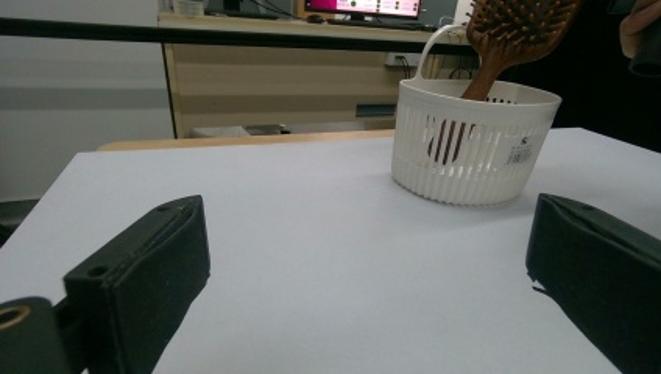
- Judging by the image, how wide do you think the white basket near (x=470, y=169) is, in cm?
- About 13.3 cm across.
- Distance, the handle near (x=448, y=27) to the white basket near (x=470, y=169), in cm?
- 15.4 cm or so.
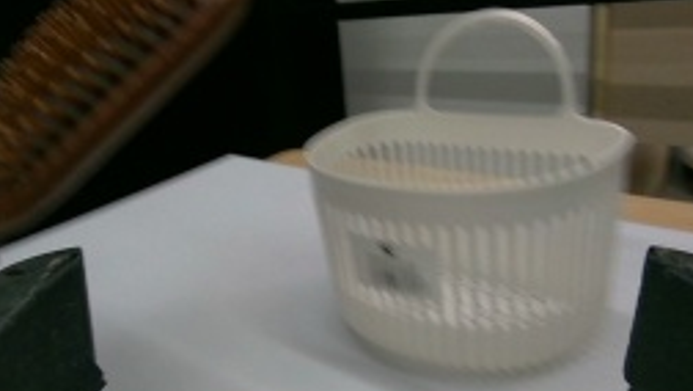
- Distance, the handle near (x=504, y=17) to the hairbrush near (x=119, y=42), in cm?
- 20.0 cm or so.
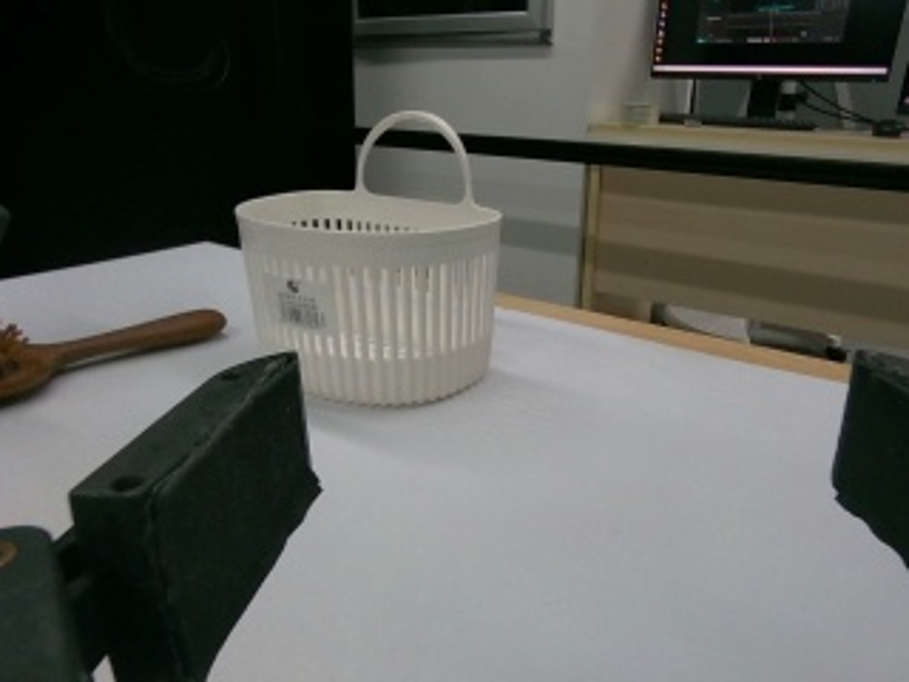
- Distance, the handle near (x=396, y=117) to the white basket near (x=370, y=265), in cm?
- 13.0 cm or so.
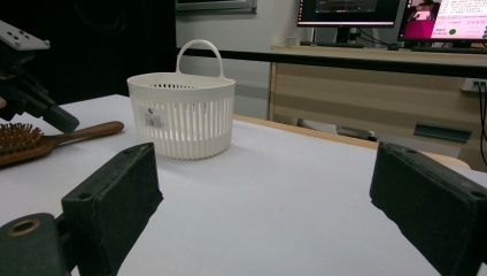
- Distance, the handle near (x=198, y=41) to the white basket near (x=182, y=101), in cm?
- 12.6 cm or so.
